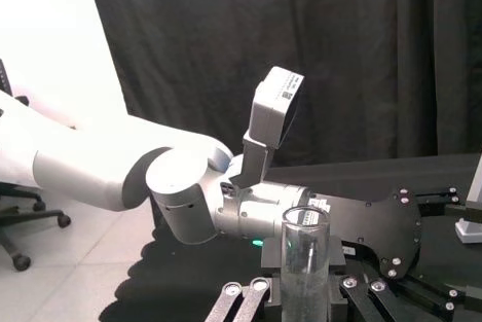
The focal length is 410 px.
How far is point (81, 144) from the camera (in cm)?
42.2
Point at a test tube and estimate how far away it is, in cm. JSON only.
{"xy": [306, 229], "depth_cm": 14.3}
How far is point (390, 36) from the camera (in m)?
1.03
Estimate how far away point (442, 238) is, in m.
0.49
